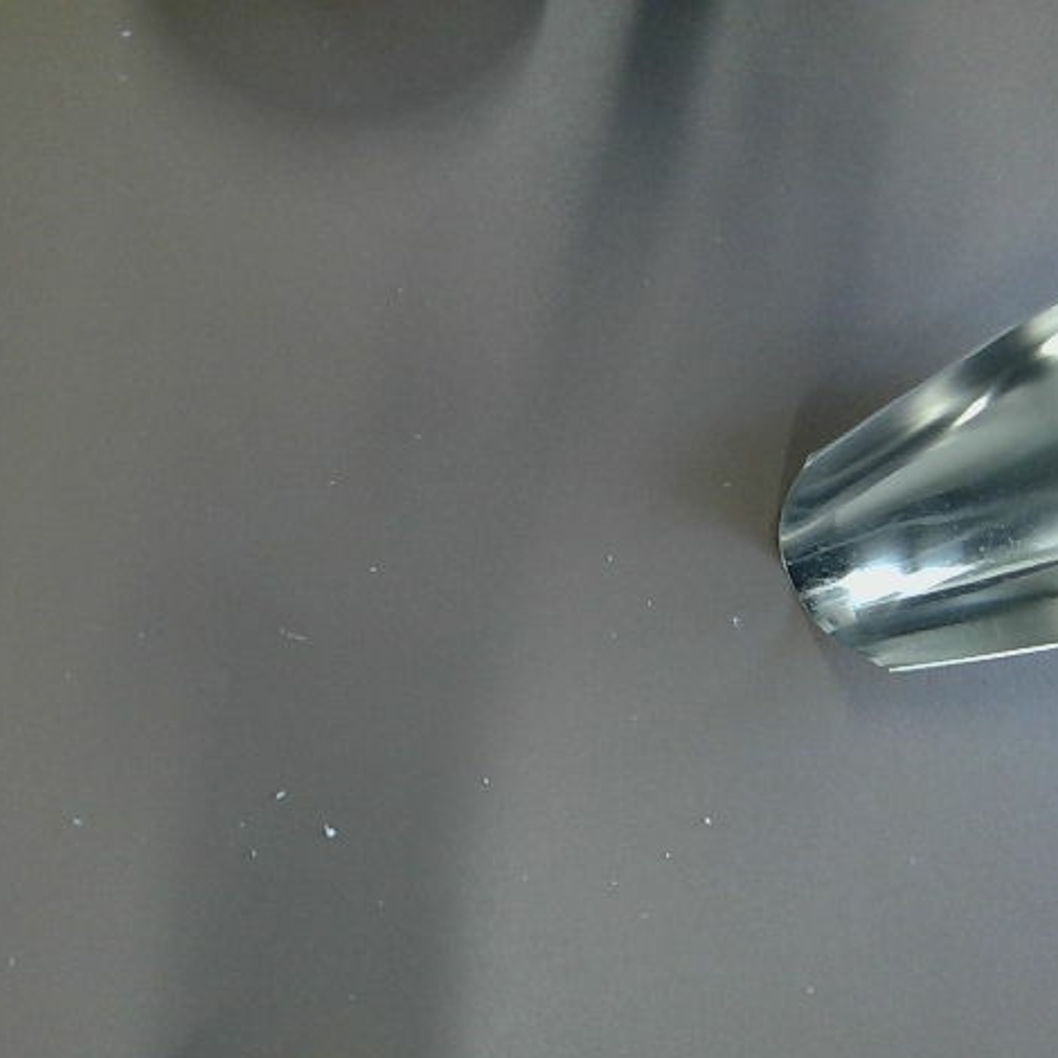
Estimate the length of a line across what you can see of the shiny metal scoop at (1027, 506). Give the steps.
Physical size ≈ 9.3 cm
Edges: (999, 335), (1050, 646)
Size in pixels = √((1050 − 999)² + (646 − 335)²) = 315 px
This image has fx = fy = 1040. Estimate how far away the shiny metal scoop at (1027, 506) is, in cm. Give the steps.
Depth = focal length × physical size / size in pixels = 1040 × 9.3 / 315 = 30.7 cm
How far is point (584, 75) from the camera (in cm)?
33.1
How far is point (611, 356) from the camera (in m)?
0.329
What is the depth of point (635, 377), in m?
0.329
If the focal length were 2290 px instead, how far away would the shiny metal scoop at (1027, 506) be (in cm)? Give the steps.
Depth = focal length × physical size / size in pixels = 2290 × 9.3 / 315 = 67.6 cm
